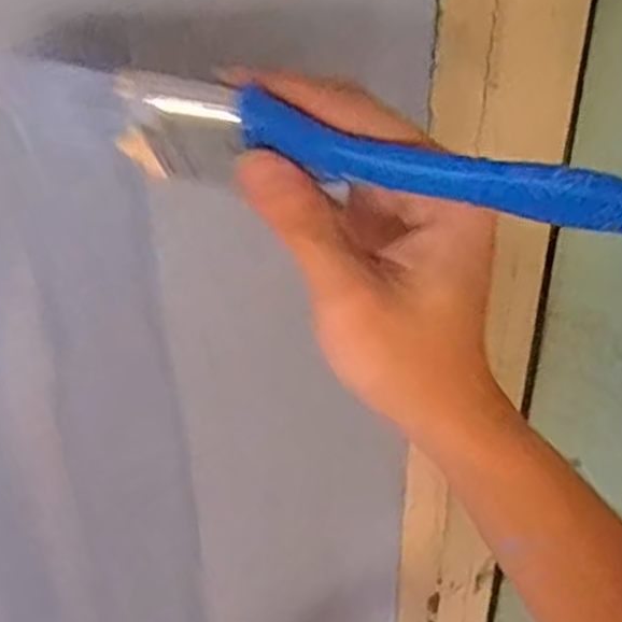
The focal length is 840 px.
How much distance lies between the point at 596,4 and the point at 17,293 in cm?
33.5

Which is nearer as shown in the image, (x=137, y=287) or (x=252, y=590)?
(x=137, y=287)

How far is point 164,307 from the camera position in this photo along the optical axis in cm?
38.3

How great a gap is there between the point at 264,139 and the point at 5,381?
17.3 cm

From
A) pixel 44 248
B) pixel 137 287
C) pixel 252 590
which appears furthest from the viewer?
pixel 252 590

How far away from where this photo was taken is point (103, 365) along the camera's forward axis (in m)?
0.377

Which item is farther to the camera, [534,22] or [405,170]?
[534,22]

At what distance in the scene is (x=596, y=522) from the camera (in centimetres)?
31.3

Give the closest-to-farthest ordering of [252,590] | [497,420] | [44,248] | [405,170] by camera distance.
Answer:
[405,170] → [497,420] → [44,248] → [252,590]

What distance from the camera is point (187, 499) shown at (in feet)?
1.511

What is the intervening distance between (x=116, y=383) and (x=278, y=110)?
0.194m

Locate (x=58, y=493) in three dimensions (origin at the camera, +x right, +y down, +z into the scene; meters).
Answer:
(-0.117, 0.085, 0.393)

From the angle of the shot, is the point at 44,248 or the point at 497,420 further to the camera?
the point at 44,248

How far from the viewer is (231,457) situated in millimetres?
460

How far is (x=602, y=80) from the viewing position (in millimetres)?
467

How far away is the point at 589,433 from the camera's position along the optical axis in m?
0.576

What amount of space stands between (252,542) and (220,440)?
9.1 centimetres

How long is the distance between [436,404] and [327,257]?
0.064 metres

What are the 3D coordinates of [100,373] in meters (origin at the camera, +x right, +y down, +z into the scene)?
(-0.094, 0.028, 0.377)

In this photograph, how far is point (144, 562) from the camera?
46.0 centimetres

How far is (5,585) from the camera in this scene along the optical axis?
393 mm

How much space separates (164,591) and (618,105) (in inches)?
14.75

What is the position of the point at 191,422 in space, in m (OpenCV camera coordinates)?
(-0.061, 0.057, 0.432)
